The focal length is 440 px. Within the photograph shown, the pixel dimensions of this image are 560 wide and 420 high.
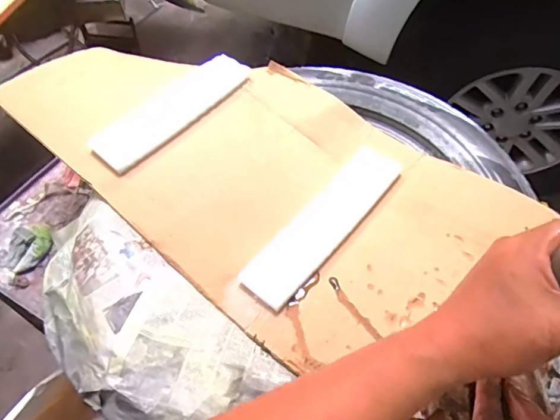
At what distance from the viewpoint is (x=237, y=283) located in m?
0.59

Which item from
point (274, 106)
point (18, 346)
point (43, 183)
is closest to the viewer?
point (274, 106)

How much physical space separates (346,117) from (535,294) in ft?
1.68

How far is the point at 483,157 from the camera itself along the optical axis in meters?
0.67

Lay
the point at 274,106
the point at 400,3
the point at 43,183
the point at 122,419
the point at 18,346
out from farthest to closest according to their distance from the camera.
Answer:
the point at 18,346 > the point at 400,3 > the point at 43,183 > the point at 274,106 > the point at 122,419

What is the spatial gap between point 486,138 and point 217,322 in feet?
1.61

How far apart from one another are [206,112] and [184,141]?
0.224 feet

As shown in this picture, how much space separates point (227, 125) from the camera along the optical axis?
0.72m

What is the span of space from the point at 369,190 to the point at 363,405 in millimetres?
426

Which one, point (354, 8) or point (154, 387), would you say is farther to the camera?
point (354, 8)

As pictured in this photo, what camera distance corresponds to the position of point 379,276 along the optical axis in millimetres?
584

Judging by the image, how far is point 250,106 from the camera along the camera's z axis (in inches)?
29.14

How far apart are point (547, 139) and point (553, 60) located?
30.1 cm

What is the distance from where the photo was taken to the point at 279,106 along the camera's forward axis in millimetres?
745

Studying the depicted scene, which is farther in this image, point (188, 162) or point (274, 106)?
point (274, 106)

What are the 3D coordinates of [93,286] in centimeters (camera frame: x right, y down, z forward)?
(-24.0, 9.8, 56.8)

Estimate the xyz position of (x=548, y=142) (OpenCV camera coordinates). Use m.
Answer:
(0.886, -0.223, 1.449)

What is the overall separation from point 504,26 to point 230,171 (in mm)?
967

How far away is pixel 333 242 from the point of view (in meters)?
0.62

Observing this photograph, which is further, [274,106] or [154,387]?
[274,106]

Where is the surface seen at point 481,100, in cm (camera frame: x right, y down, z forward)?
(63.1, -34.3, 138.0)

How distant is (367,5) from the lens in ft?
3.88

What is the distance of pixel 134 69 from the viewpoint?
0.91 metres
